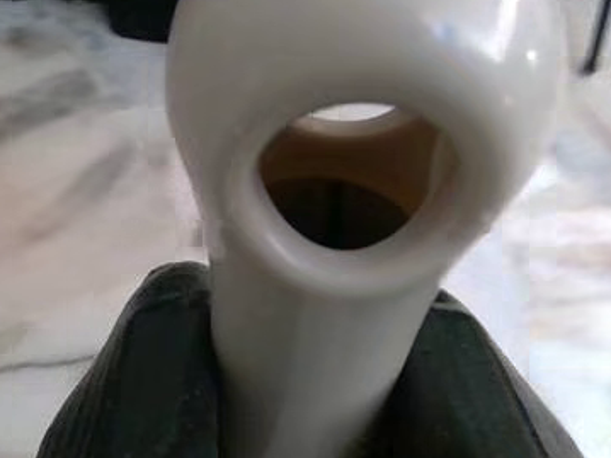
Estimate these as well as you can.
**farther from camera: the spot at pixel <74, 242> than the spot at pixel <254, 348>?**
Yes.

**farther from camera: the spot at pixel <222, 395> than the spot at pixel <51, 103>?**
No.

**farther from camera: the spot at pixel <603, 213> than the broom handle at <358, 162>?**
Yes.

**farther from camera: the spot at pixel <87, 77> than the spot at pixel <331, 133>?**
Yes.

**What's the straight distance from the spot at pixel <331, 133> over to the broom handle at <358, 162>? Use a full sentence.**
A string stretched from the spot at pixel <331, 133> to the broom handle at <358, 162> would measure 0.4 cm.

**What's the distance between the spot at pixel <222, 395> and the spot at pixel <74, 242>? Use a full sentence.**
The direct distance between the spot at pixel <222, 395> and the spot at pixel <74, 242> works out to 85.6 cm.

